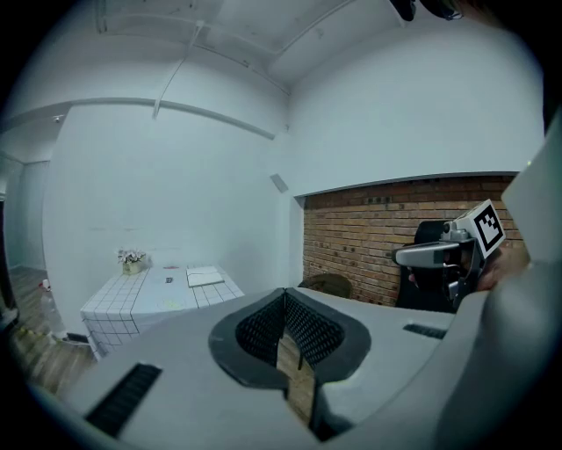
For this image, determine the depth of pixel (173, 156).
approx. 0.850 metres
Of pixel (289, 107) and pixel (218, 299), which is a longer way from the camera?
pixel (289, 107)
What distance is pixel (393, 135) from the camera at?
approx. 0.653 metres
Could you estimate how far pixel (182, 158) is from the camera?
approx. 0.899 metres
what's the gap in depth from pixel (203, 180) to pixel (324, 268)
approx. 0.257 metres
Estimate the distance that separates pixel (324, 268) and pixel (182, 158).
approx. 1.672 metres
